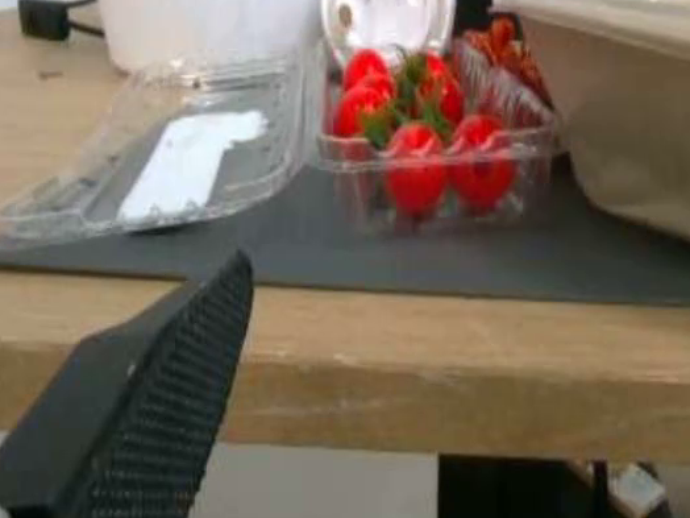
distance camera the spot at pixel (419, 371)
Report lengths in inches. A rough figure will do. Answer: 7 in.
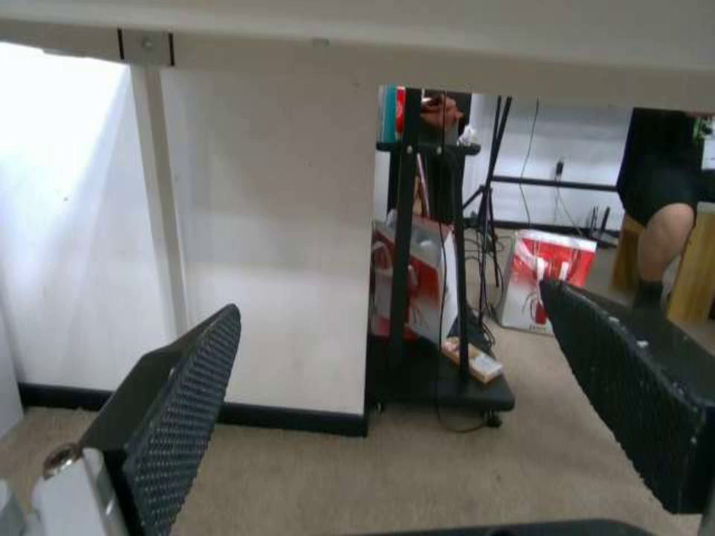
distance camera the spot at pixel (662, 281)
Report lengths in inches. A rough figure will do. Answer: 66 in.
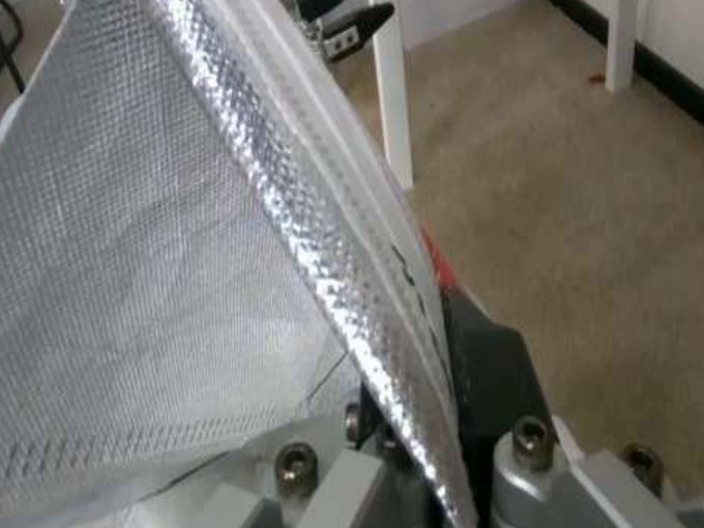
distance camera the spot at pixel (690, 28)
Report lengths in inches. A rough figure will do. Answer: 38 in.
